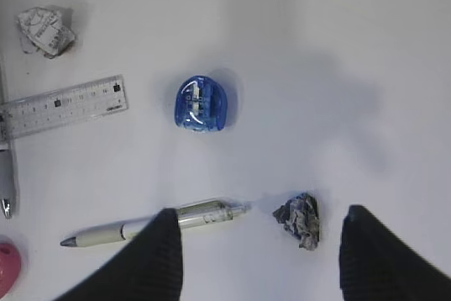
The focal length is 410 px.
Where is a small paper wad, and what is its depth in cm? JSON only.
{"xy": [40, 25], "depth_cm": 32.1}
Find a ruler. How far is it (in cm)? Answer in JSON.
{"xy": [89, 101], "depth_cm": 33.4}
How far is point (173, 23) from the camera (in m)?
0.327
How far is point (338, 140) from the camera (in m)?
0.295
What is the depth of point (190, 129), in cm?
30.7
